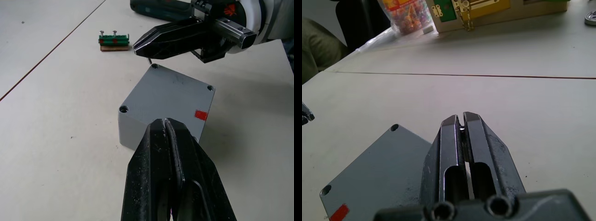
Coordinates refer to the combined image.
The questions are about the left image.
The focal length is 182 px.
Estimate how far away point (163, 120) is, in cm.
14.3
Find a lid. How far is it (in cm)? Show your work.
Location: (168, 99)
Opposite edges: (125, 99), (202, 129)
Apparent span = sqrt((202 - 125)^2 + (129 - 99)^2) = 83 px
Actual span ≈ 6.8 cm
Depth = focal length * actual span / apparent span = 182 * 6.8 / 83 = 14.9 cm
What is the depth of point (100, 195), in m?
0.16
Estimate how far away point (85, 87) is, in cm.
23.6
